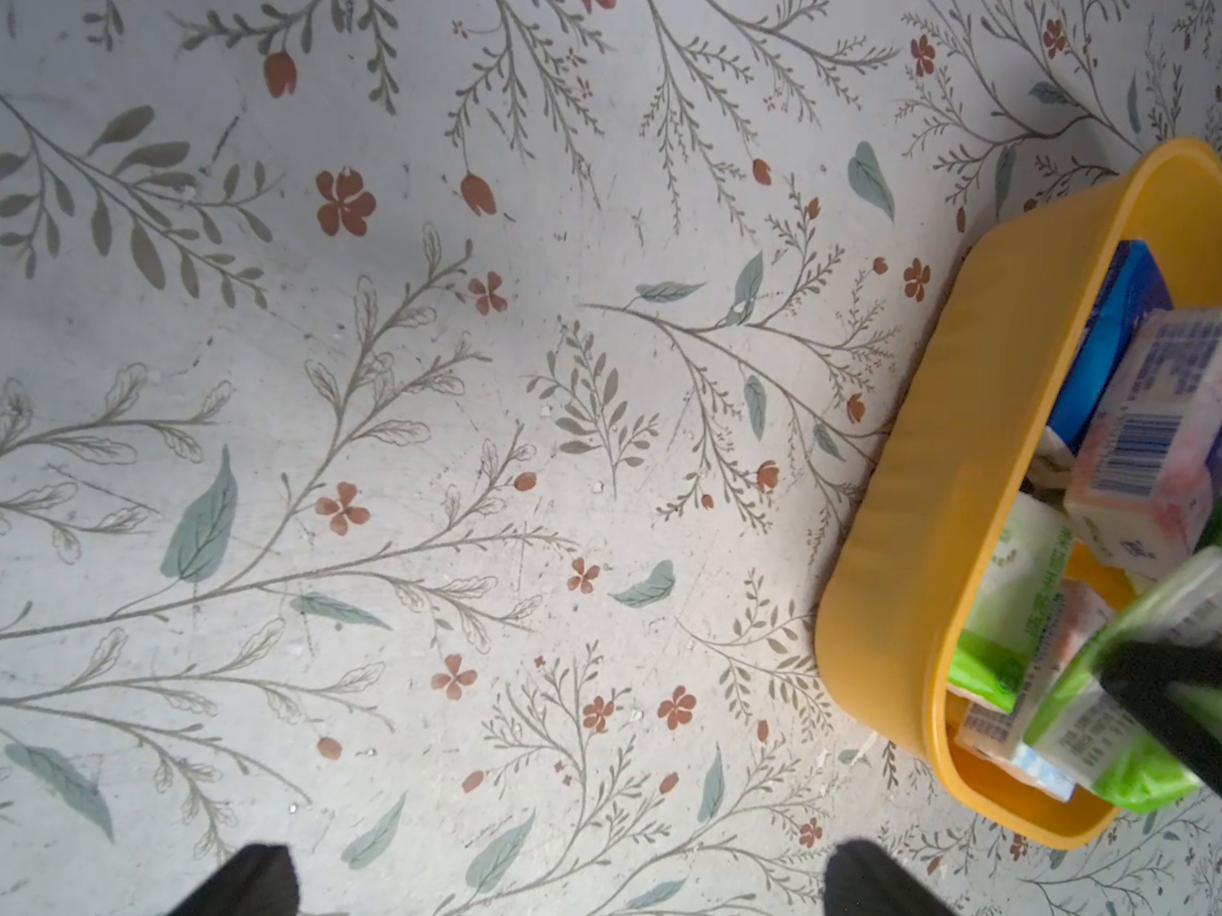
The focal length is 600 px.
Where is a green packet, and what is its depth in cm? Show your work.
Location: (1034, 547)
Edges: (974, 701), (1052, 509)
Apparent size = sqrt((1052 - 974)**2 + (701 - 509)**2) = 207 px
Physical size ~ 7.1 cm
Distance from the camera = focal length * physical size / apparent size = 600 * 7.1 / 207 = 20.6 cm
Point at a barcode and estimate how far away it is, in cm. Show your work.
Location: (1129, 469)
Edges: (1118, 493), (1153, 414)
Apparent size = sqrt((1153 - 1118)**2 + (493 - 414)**2) = 86 px
Physical size ~ 2.9 cm
Distance from the camera = focal length * physical size / apparent size = 600 * 2.9 / 86 = 20.2 cm
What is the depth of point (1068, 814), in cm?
24.6
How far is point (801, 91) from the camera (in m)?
0.221
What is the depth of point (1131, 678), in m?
0.170
